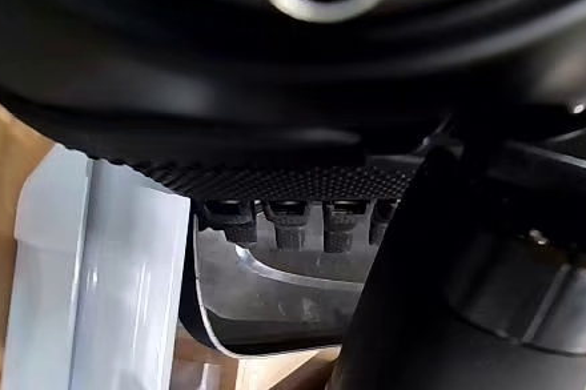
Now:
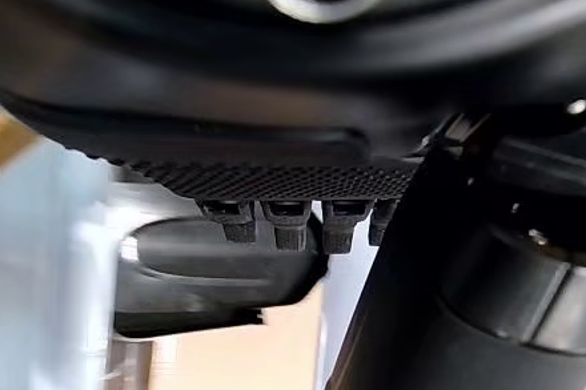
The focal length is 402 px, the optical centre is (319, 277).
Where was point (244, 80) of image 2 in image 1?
on the gripper
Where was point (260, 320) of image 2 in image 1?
hidden
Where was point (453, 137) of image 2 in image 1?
on the gripper
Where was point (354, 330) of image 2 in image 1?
on the gripper
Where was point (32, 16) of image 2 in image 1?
on the gripper
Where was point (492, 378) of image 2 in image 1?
on the gripper
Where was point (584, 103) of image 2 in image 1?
on the gripper
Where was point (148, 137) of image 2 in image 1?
on the gripper
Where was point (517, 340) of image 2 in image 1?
on the gripper
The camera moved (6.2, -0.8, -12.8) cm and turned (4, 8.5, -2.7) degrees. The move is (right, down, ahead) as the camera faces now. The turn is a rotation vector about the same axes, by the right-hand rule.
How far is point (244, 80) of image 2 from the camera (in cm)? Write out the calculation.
Match in image 1: it moves with the camera, so can't triangulate
Estimated depth ≈ 5.2 cm
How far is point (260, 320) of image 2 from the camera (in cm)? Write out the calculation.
Match in image 1: hidden, so can't triangulate
Estimated depth ≈ 46.1 cm
